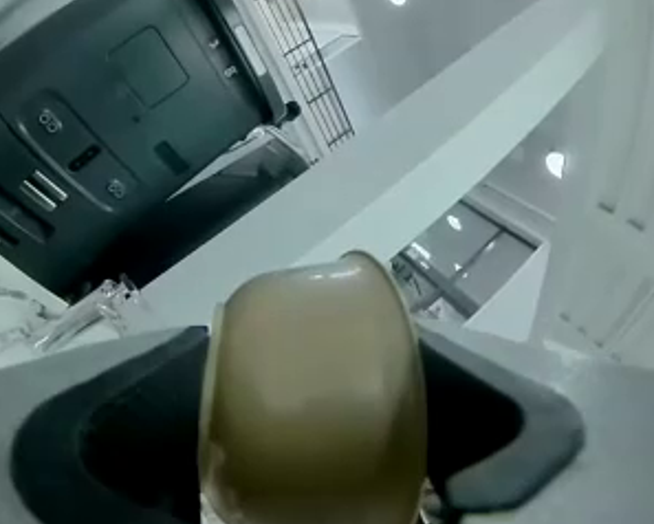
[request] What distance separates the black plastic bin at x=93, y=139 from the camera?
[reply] 607 millimeters.
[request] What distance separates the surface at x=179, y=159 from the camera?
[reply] 773 millimeters.
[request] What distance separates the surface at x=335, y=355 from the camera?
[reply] 106 millimeters.
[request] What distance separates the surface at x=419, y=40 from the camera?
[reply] 4536 millimeters.
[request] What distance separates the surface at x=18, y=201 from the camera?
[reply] 589 millimeters.
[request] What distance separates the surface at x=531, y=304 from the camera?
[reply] 4794 millimeters.
